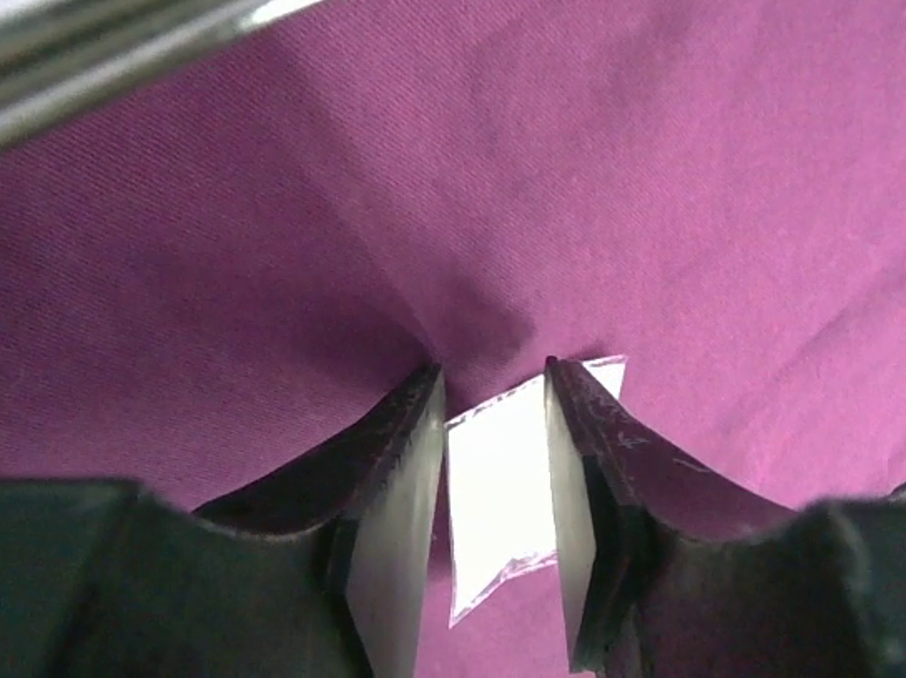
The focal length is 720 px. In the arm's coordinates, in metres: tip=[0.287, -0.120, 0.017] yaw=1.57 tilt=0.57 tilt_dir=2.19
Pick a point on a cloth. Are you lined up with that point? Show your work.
Cloth: at (752, 133)
Spot straight below the gripper: (484, 365)
Gap right in the image ≈ 0.063 m
Gap up in the image ≈ 0.042 m
Image right, in the arm's axes = (cos(yaw), sin(yaw)) = (cos(1.57), sin(1.57)) = (0.001, 1.000)
Image up, in the arm's axes = (-sin(yaw), cos(yaw)) = (-1.000, 0.001)
Move = gap right × image right + gap up × image up = 0.063 × (0.001, 1.000) + 0.042 × (-1.000, 0.001) = (-0.042, 0.063) m
Goal = tip + move = (0.287, -0.120) + (-0.042, 0.063) = (0.245, -0.057) m
Length of the move = √((-0.042)² + 0.063²) = 0.076 m
Lined up (within 0.02 m)? 0.076 ≥ 0.02, so no
